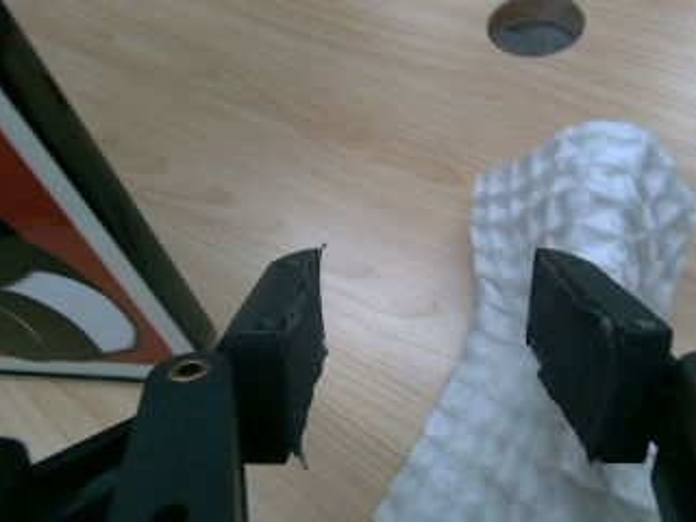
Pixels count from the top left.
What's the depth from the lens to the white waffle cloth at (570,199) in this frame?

The depth is 0.130 m.

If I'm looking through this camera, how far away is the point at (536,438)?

It's roughly 0.130 m from the lens.

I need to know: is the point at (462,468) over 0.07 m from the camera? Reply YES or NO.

YES

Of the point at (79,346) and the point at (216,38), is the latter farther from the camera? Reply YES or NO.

YES

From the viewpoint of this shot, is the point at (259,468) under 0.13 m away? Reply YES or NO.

NO

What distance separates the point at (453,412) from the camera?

Approximately 0.151 m.

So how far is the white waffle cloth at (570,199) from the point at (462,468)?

0.085 m or so.

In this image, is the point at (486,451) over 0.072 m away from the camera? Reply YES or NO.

YES

